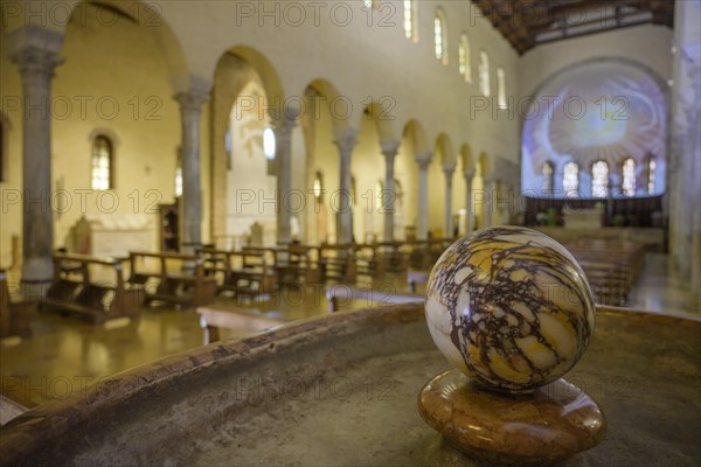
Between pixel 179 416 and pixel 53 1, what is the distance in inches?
299

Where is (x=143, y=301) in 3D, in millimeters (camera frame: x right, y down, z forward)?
(-3274, 1079, 7613)

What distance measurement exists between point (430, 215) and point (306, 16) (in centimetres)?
1562

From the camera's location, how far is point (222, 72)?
611 inches

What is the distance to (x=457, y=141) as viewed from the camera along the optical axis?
68.0 ft

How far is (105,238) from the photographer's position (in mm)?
13148

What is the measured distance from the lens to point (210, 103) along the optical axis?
15.7m

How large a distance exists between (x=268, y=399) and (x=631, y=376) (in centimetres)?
218

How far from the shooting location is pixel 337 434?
2162 mm

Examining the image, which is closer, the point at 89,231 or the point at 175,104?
the point at 89,231

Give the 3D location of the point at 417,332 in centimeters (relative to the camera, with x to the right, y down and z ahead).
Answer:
(45, 67, 326)

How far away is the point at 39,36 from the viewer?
6.84 m

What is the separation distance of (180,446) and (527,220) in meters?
29.6

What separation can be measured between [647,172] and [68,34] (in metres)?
27.8

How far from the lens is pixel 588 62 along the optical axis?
27391mm

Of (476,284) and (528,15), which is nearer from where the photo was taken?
(476,284)

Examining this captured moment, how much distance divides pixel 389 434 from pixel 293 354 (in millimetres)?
646

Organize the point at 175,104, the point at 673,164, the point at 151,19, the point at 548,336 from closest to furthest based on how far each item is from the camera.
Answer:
the point at 548,336
the point at 151,19
the point at 175,104
the point at 673,164

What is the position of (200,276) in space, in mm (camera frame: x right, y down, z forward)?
(-2350, 667, 7547)

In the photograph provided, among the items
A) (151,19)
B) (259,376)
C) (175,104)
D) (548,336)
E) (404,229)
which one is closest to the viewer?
(548,336)

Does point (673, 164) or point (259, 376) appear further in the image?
point (673, 164)

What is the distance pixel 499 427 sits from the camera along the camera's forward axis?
62.5 inches

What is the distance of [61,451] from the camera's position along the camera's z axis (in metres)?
1.46
